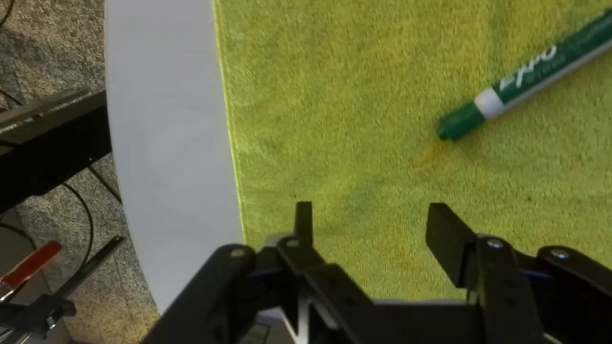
The distance between the lens and the red-handled clamp at x=36, y=263 is 47.1 cm.
Measured from the camera, the closer of the spot at x=351, y=75 and the spot at x=147, y=121 is the spot at x=351, y=75.
Out of the spot at x=451, y=26 and the spot at x=463, y=210, the one further from the camera is the spot at x=463, y=210.
The depth of the spot at x=521, y=40 is 20.8 cm.
The scene depth at the spot at x=0, y=235 is 161.9 cm.
